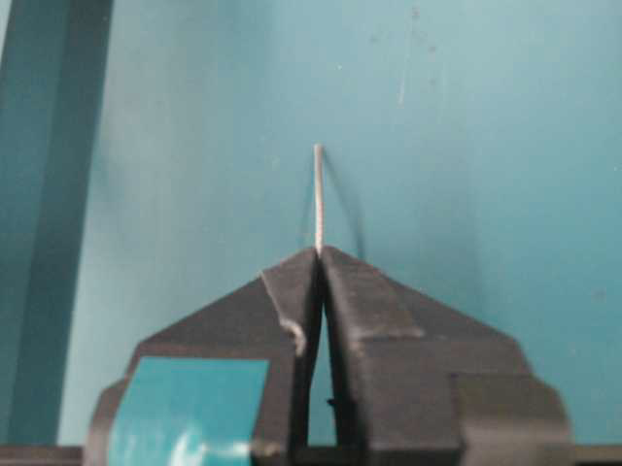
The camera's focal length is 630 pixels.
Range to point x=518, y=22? about 8.3 inches
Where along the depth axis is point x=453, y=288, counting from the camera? about 7.3 inches
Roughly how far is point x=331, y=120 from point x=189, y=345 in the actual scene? about 5.1 inches
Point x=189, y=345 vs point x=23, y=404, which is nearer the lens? point x=189, y=345
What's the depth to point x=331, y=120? about 7.9 inches
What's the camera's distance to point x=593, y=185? about 7.7 inches
